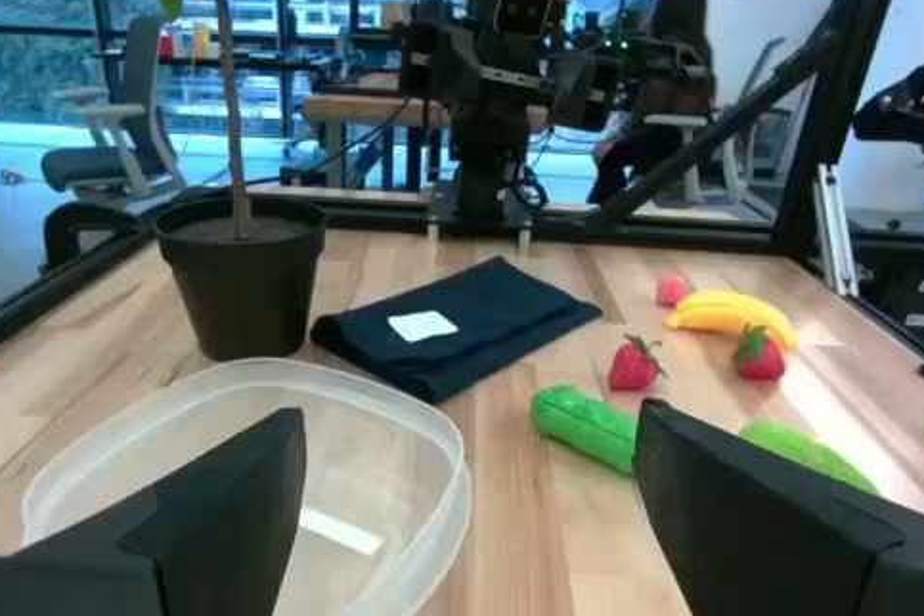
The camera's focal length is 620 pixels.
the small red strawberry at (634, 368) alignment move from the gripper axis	14.7 centimeters to the right and 12.1 centimeters down
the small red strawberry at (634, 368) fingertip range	35.5 centimeters
